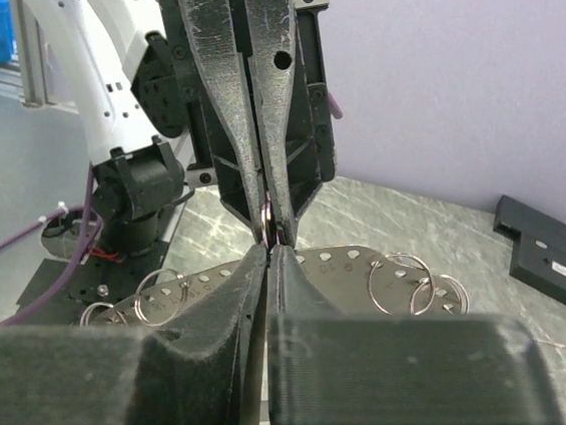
### How far is the spot at [417, 152] from me, looking through this camera?
A. 778 millimetres B. 1438 millimetres
A

### Which is the more distant of the spot at [281, 142] and the spot at [390, 241]?
A. the spot at [390, 241] B. the spot at [281, 142]
A

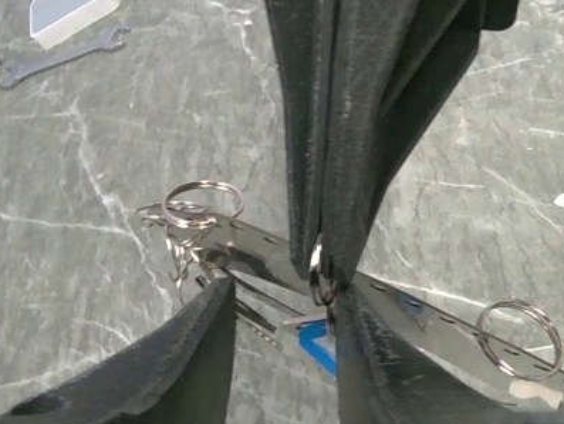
### How far is the spot at [306, 50] from me, looking through this camera?
A. 62 millimetres B. 492 millimetres C. 247 millimetres D. 124 millimetres
D

### Which is the more distant of the spot at [404, 245] and the spot at [68, 283]?
A. the spot at [68, 283] B. the spot at [404, 245]
A

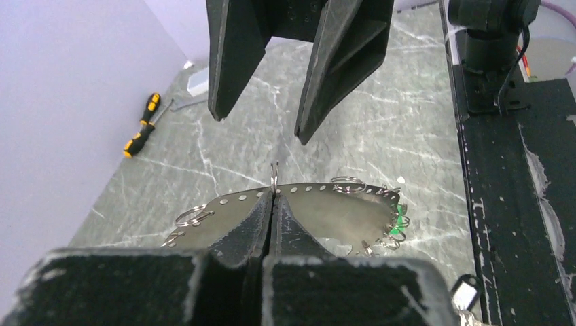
### How far is the spot at [461, 300] from me, looking through this camera?
A. 147 millimetres B. 1066 millimetres C. 284 millimetres D. 551 millimetres
C

### Which is the more distant of the spot at [106, 142] and the spot at [486, 226]?
A. the spot at [106, 142] B. the spot at [486, 226]
A

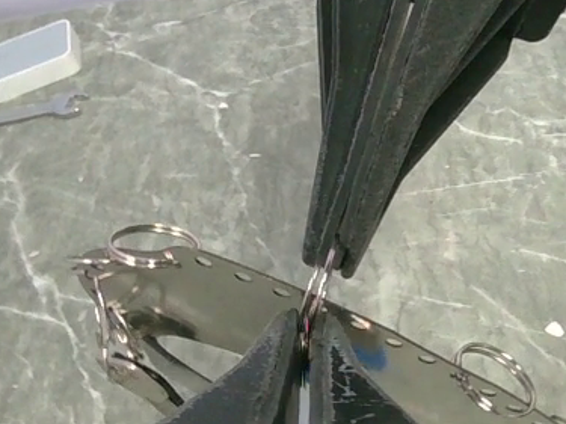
### How far is the spot at [341, 178] from me, looking through this camera?
A. 291 millimetres B. 630 millimetres C. 134 millimetres
C

### Which is the more distant of the spot at [18, 228] and the spot at [132, 24]?
A. the spot at [132, 24] B. the spot at [18, 228]
A

